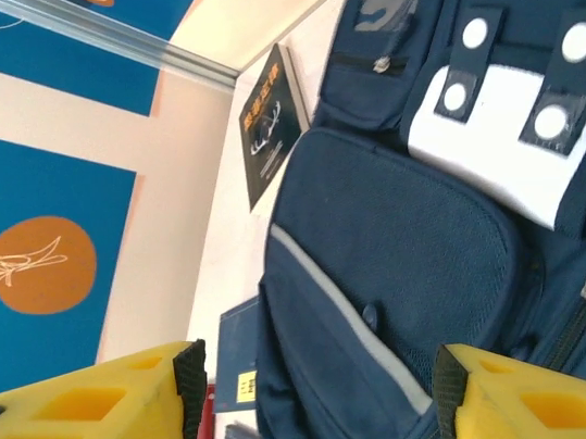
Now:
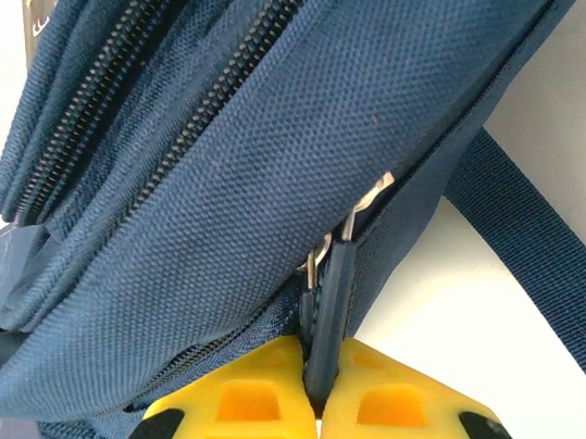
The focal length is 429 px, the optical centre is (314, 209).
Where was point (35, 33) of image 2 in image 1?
[253, 152]
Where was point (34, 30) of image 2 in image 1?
[252, 150]
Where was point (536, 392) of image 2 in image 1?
out of view
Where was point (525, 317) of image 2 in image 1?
out of view
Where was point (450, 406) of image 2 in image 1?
on the gripper
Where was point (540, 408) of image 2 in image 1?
out of view
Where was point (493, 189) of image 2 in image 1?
out of view
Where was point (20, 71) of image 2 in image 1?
[237, 179]
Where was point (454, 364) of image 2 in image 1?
out of view
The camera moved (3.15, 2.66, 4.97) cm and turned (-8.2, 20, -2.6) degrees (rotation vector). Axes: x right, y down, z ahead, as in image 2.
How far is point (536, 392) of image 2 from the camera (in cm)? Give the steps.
Same point in image 1: out of view, so can't triangulate
Estimated depth ≈ 14.0 cm
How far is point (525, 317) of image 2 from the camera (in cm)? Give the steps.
Same point in image 1: out of view, so can't triangulate
Estimated depth ≈ 14.5 cm
